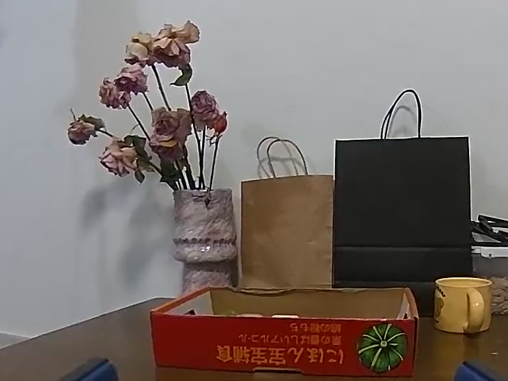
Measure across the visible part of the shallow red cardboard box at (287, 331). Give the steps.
Physical size ~ 32.6 cm
Endpoints: (151, 331), (415, 332)
Size in pixels = sqrt((415 - 151)**2 + (332 - 331)**2) = 264 px
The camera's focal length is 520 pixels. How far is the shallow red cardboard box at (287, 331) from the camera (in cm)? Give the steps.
Depth = focal length * physical size / size in pixels = 520 * 32.6 / 264 = 64.2 cm
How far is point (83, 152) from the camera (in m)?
1.252
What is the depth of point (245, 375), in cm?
61.3
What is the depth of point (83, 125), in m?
1.044
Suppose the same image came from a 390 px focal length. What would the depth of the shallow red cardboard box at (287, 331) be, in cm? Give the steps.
Depth = focal length * physical size / size in pixels = 390 * 32.6 / 264 = 48.2 cm
